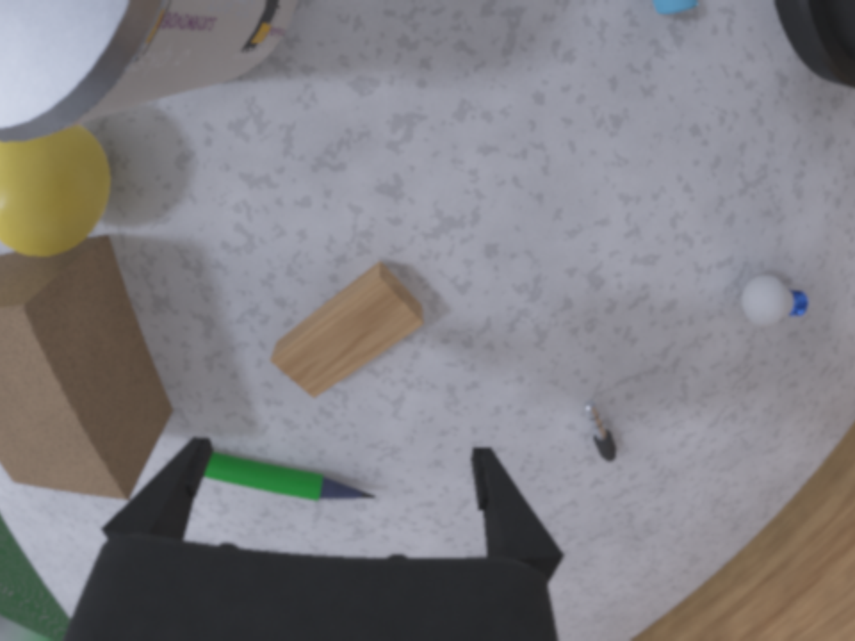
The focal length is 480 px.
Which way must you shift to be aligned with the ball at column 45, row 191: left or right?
Left.
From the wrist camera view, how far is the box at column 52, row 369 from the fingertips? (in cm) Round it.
approx 12 cm
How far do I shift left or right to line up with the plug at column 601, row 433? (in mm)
Looks like 132 mm to the right.
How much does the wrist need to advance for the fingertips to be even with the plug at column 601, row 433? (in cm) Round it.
8 cm more.
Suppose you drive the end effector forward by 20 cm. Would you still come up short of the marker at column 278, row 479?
No
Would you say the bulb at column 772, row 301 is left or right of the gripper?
My answer: right.
